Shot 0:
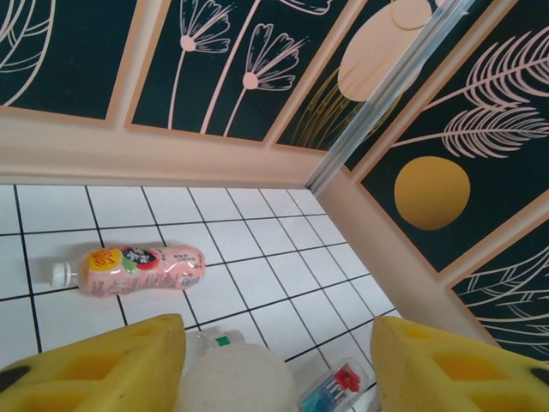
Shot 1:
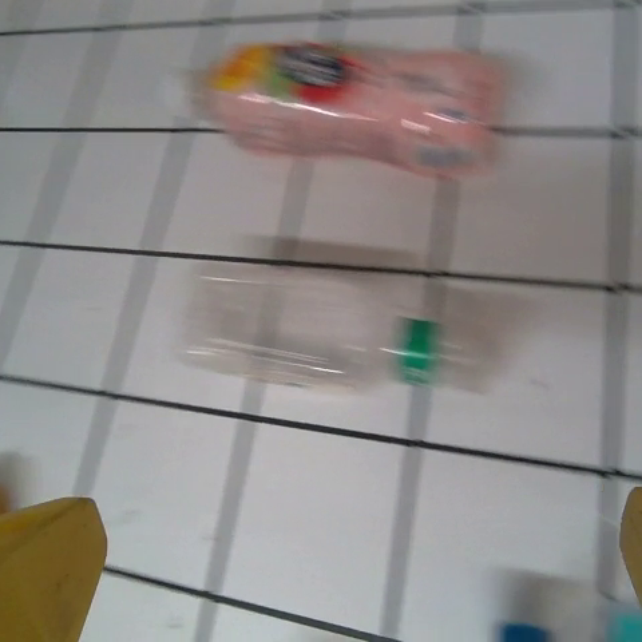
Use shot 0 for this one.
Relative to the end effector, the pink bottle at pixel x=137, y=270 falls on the left.
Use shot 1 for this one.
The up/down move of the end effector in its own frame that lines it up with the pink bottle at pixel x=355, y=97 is 5.6 centimetres up.
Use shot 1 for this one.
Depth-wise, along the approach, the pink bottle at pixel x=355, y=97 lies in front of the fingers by 25.6 centimetres.
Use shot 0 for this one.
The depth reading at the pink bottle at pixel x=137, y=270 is 46.1 centimetres.
